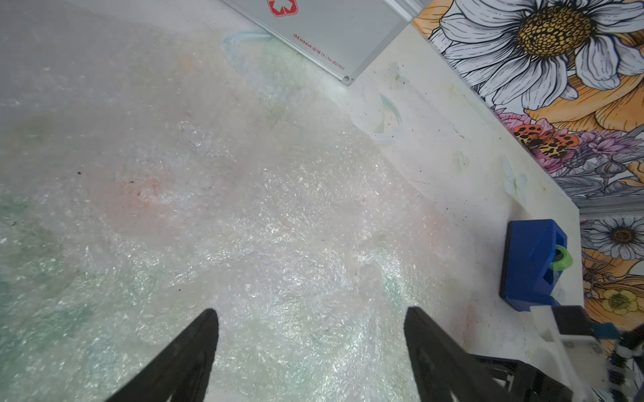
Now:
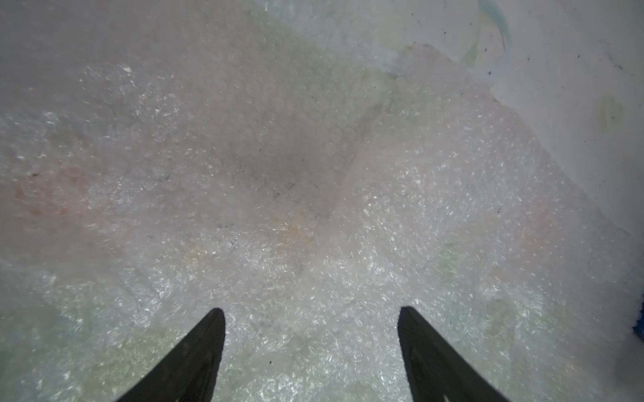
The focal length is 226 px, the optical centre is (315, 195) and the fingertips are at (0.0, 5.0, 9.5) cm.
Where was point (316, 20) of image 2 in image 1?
[296, 104]
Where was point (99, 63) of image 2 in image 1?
[179, 120]
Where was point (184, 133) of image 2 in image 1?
[222, 161]
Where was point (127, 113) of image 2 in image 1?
[191, 148]
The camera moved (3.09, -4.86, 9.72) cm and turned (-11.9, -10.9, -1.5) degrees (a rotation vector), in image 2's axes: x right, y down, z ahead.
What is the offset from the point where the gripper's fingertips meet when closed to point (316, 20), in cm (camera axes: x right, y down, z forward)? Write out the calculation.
Match in image 1: (296, 104)
Lens distortion: small
Corrected for the turn = (296, 104) rotated by (11.9, 10.9, 1.5) degrees = (343, 43)
Shift in x = 343 - 316 = 27 px
Pixels from centre = 343 - 315 = 28 px
Depth = (focal length * move right - pixels from centre * move ahead) / shift = (226 * 3.09 - 28 * 9.72) / 27 = (698.34 - 272.16) / 27 = 426.18 / 27 = 15.8 cm
Right of the camera ~ 0.0 cm
Down from the camera ~ -11.5 cm
Offset = (right, down, depth) - fingertips = (0.0, -11.5, 15.8) - (0.0, 5.0, 9.5) = (0.0, -16.5, 6.3) cm
Would the fingertips close on that exact spot? no
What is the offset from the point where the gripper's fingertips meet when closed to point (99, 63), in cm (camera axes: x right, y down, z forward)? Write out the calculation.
Match in image 1: (179, 120)
Lens distortion: small
Corrected for the turn = (179, 120) rotated by (11.9, 10.9, 1.5) degrees = (225, 70)
Shift in x = 225 - 99 = 126 px
Pixels from centre = 225 - 315 = -90 px
Depth = (focal length * move right - pixels from centre * move ahead) / shift = (226 * 3.09 - (-90) * 9.72) / 126 = (698.34 - (-874.8)) / 126 = 1573.14 / 126 = 12.5 cm
Right of the camera ~ -12.0 cm
Down from the camera ~ -6.9 cm
Offset = (right, down, depth) - fingertips = (-12.0, -6.9, 12.5) - (0.0, 5.0, 9.5) = (-12.0, -11.9, 3.0) cm
Would the fingertips close on that exact spot? no
